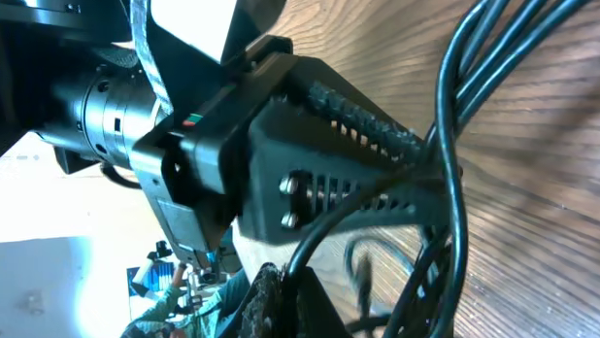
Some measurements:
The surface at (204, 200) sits 10.5 cm from the camera.
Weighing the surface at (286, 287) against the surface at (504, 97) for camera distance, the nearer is the surface at (286, 287).
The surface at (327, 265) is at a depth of 35.8 cm.
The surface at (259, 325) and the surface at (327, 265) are 31.1 cm apart.
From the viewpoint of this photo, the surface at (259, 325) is 6.0 cm away.
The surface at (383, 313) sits 26.9 cm from the camera.
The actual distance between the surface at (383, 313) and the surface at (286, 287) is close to 22.2 cm.
